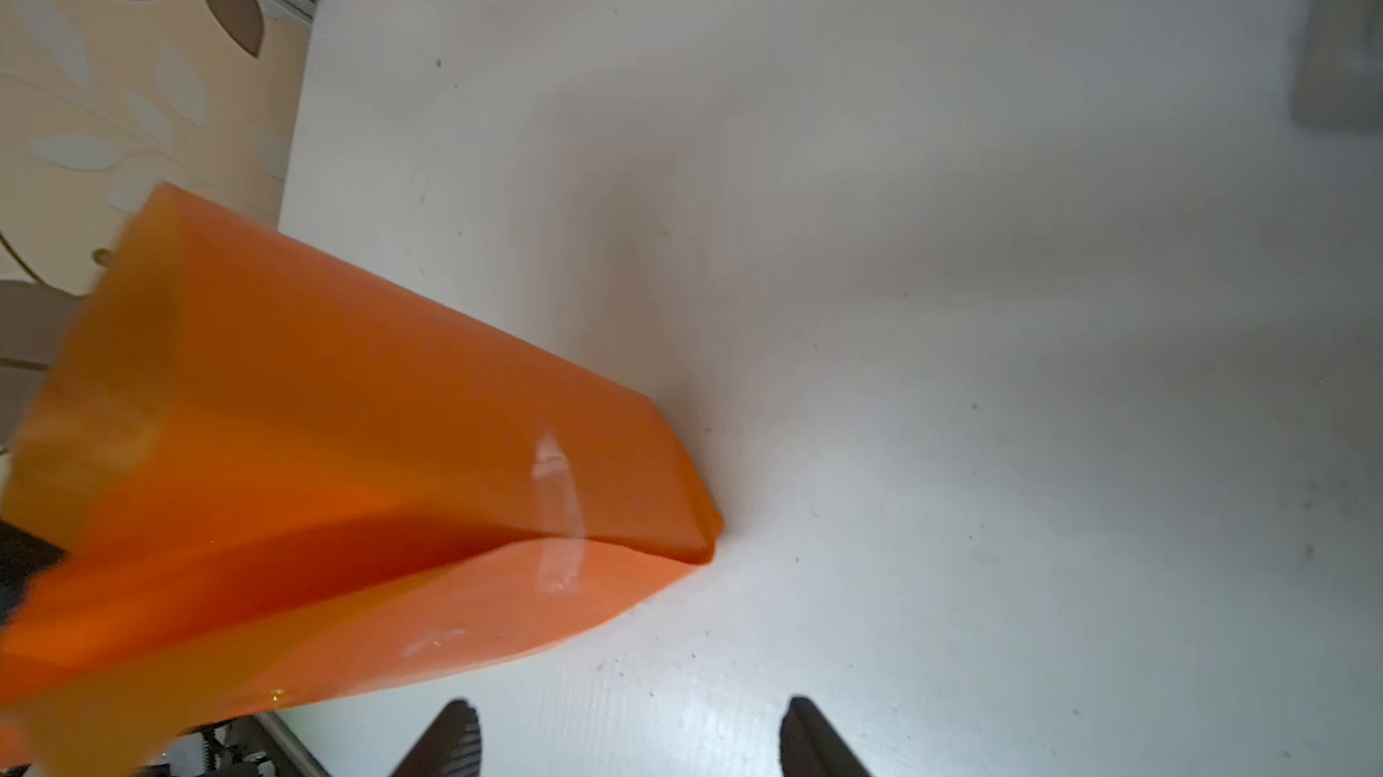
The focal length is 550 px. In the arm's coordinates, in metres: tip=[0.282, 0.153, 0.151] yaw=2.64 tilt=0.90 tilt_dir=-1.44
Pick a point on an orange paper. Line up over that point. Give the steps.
Orange paper: pixel (519, 507)
Where the gripper would land: (852, 627)
Gap right in the picture ≈ -0.053 m
Gap up in the picture ≈ 0.039 m
Picture right, in the arm's axes = (cos(yaw), sin(yaw)) = (cos(2.64), sin(2.64)) = (-0.877, 0.481)
Picture up, in the arm's axes = (-sin(yaw), cos(yaw)) = (-0.481, -0.877)
Move = gap right × picture right + gap up × picture up = -0.053 × (-0.877, 0.481) + 0.039 × (-0.481, -0.877) = (0.028, -0.060) m
New position = tip + move = (0.282, 0.153) + (0.028, -0.060) = (0.310, 0.093) m
Length of the move = √(0.028² + (-0.060)²) = 0.066 m
Lined up before moving (within 0.02 m)? 0.066 ≥ 0.02, so no
